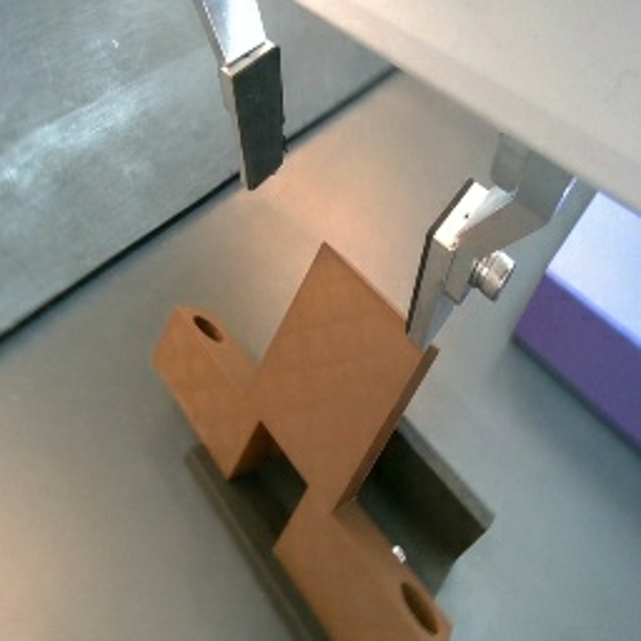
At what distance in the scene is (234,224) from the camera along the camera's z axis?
1.042 feet

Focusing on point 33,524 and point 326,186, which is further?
point 326,186

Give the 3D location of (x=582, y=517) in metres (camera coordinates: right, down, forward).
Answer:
(0.154, 0.085, 0.221)

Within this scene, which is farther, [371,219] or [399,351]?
[371,219]

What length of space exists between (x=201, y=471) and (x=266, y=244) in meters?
0.16

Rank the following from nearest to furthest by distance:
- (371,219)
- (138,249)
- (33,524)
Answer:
(33,524)
(138,249)
(371,219)

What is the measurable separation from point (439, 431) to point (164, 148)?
0.26 meters

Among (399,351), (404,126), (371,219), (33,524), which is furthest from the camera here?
(404,126)

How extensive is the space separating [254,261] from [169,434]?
115 millimetres

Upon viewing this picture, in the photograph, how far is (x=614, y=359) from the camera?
22.6 cm

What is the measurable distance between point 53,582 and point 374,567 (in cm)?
16.3

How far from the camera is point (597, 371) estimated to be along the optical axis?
0.24 meters

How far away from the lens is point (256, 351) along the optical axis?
264 mm

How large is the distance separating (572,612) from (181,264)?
29.1 cm

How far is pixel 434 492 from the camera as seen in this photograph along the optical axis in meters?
0.19

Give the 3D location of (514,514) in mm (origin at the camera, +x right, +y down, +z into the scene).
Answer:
(114, 83, 221)

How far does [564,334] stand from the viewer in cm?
24.3

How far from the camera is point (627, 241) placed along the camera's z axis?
0.25m

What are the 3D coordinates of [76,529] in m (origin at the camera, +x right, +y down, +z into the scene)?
(-0.128, 0.085, 0.208)

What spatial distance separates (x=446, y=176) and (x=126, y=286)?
0.28 m

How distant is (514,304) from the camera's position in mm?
291

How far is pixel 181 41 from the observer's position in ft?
1.03

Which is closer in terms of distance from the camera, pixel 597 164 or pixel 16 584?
pixel 597 164
